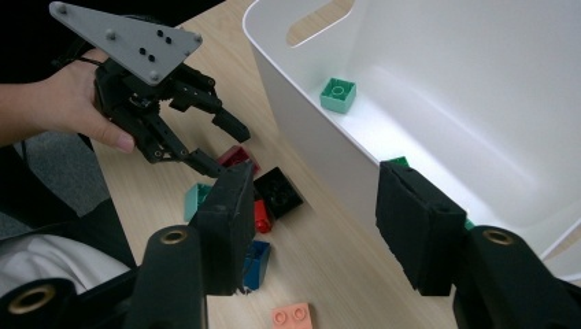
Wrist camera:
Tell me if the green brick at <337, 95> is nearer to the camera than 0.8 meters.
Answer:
Yep
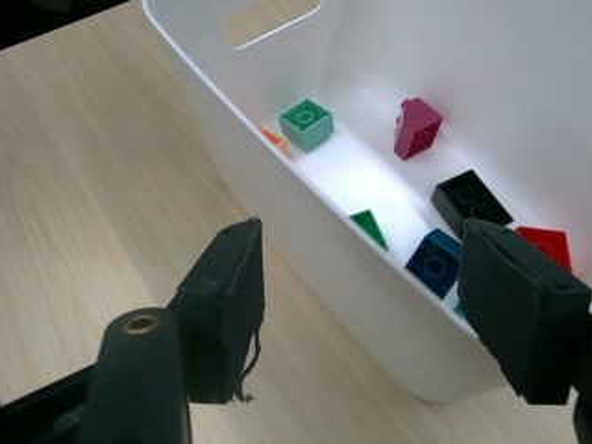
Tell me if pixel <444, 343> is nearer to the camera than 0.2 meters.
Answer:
Yep
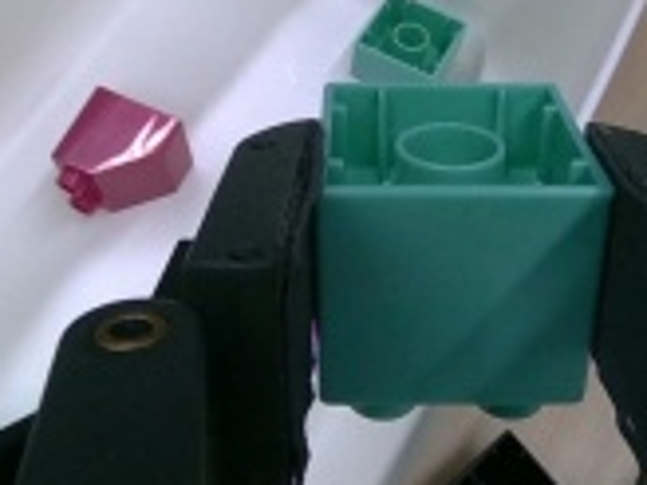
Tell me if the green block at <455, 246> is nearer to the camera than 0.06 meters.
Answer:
Nope
